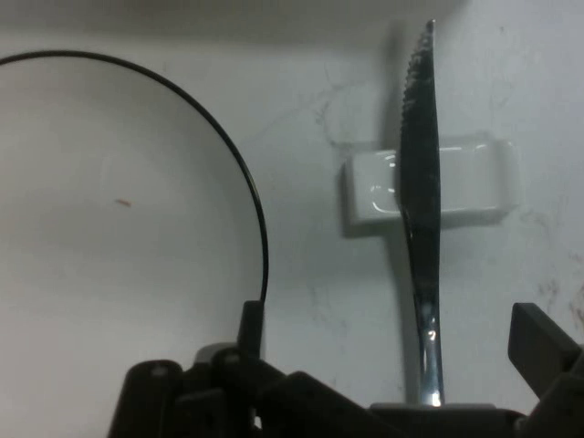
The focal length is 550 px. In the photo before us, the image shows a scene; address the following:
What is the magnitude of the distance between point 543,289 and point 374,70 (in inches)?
4.81

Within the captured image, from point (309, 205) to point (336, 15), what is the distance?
0.295ft

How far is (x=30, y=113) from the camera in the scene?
0.25 meters

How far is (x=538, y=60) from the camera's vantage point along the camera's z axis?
25.3cm

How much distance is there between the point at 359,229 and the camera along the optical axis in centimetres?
24.6

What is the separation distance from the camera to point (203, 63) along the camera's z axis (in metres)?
0.26

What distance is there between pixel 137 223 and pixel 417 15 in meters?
0.16

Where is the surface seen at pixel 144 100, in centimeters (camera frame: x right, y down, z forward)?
(-6.5, -5.2, 24.5)

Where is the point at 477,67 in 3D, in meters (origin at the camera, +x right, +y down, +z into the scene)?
(0.084, -0.069, 0.253)

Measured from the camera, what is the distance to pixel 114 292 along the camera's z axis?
0.24m

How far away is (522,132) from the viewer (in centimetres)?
24.9

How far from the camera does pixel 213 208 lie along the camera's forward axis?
0.24 m

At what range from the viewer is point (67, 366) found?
0.24m

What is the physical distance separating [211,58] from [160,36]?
2.6 centimetres

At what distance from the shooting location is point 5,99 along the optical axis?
0.24m

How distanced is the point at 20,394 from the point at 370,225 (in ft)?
0.55

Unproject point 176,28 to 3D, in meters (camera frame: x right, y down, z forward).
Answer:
(-0.054, -0.088, 0.258)

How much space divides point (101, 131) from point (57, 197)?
35 mm
